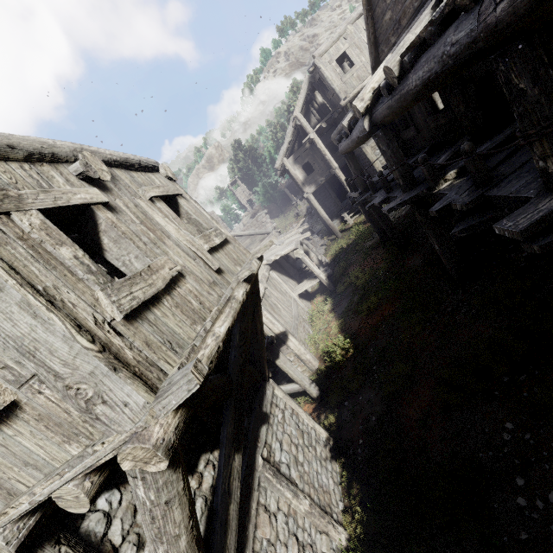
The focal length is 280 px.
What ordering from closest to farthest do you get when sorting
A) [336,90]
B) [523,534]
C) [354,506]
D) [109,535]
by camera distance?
1. [109,535]
2. [523,534]
3. [354,506]
4. [336,90]

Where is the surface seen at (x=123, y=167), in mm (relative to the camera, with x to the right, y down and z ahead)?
(-2504, -1794, 4539)

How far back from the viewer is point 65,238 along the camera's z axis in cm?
251

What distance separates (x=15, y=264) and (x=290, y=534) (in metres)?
5.98

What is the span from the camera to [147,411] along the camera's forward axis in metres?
1.99

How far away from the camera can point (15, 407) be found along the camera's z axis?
2090 millimetres

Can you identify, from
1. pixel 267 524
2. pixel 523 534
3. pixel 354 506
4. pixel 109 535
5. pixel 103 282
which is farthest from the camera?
pixel 354 506

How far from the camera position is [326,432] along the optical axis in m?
8.18

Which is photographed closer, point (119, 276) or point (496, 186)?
point (496, 186)

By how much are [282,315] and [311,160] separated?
13.9 metres

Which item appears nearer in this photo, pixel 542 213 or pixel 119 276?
pixel 542 213

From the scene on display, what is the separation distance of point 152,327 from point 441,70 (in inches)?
203

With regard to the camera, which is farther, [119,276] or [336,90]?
[336,90]

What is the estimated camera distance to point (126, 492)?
11.6 feet

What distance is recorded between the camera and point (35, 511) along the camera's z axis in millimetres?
2586

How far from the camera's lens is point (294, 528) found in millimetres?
5121

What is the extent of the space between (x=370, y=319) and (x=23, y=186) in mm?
10836

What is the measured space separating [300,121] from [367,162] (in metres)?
5.57

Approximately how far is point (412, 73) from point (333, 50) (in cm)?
1450

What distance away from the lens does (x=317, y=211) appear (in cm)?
2491

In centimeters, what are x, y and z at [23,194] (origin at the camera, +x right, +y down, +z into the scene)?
(-228, -74, 249)

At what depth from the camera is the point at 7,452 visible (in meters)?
2.25

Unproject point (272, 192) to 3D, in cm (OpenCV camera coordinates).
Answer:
(-70, -1522, 4994)
